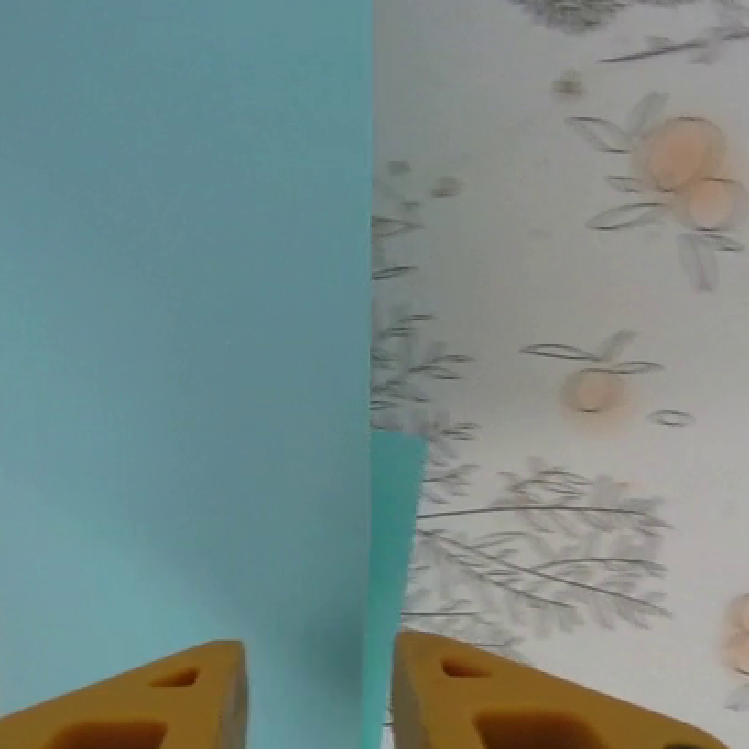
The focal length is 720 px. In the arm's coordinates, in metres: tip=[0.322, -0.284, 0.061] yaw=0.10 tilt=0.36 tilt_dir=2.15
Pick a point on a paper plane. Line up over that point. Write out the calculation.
Paper plane: at (167, 330)
Going straight down, the gripper lands at: (364, 545)
Gap right in the picture ~ -0.038 m
Gap up in the picture ~ 0.043 m
Picture right, in the arm's axes = (cos(yaw), sin(yaw)) = (cos(0.10), sin(0.10)) = (0.995, 0.100)
Picture up, in the arm's axes = (-sin(yaw), cos(yaw)) = (-0.100, 0.995)
Move = gap right * picture right + gap up * picture up = -0.038 * (0.995, 0.100) + 0.043 * (-0.100, 0.995) = (-0.042, 0.039) m
New position = tip + move = (0.322, -0.284) + (-0.042, 0.039) = (0.280, -0.245) m
Length of the move = sqrt((-0.042)**2 + 0.039**2) = 0.057 m
Lined up already (within 0.02 m)? 0.057 >= 0.02, so no
